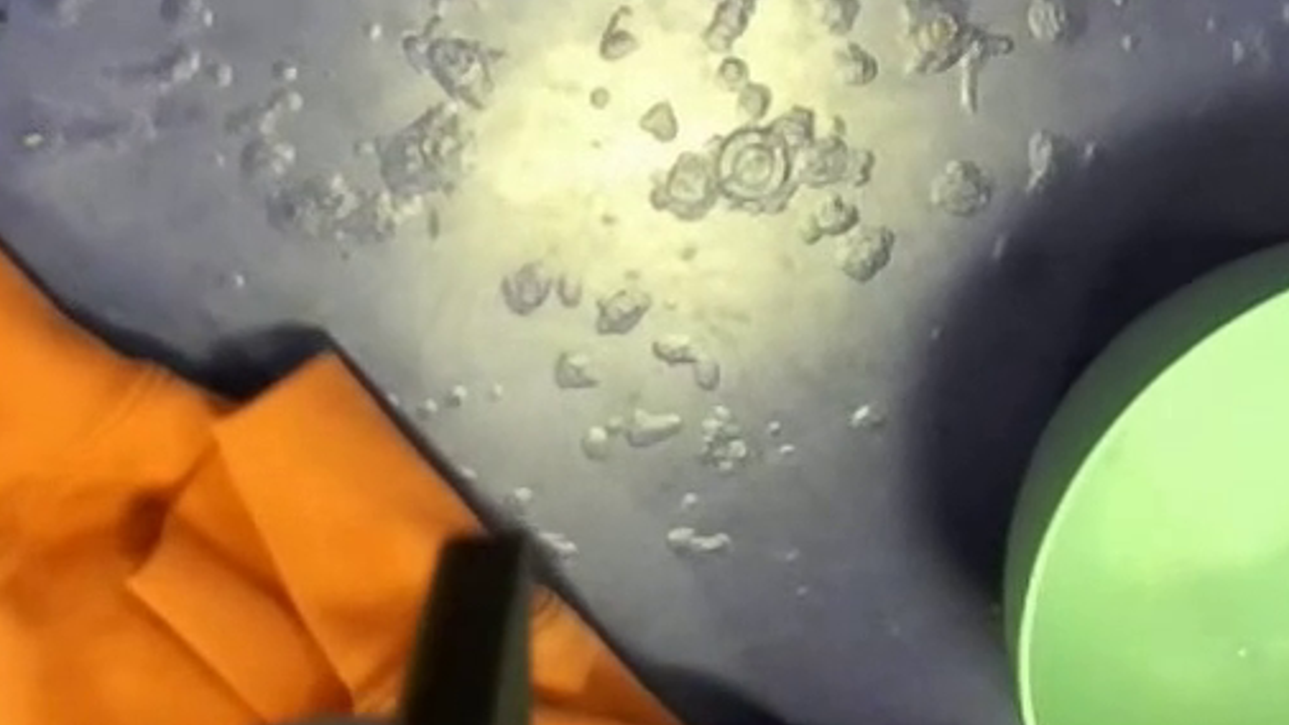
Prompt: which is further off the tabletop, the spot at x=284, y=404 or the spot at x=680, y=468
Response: spot at x=284, y=404

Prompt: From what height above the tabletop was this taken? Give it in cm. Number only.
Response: 40.5

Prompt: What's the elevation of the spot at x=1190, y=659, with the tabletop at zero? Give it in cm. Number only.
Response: 1.5

